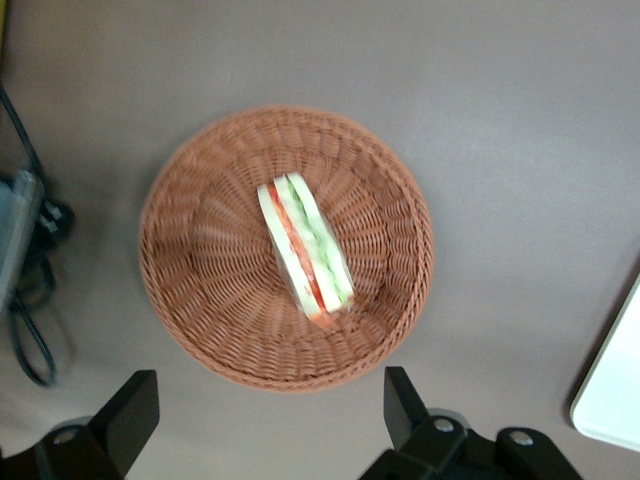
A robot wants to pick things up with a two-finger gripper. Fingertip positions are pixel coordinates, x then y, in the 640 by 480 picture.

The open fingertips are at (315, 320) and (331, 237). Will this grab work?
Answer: No

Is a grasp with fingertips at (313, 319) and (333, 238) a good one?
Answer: No

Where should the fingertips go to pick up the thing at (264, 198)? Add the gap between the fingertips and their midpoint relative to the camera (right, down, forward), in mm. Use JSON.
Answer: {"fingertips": [[281, 297], [358, 251]], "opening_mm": 80, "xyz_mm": [-3, 26, 340]}

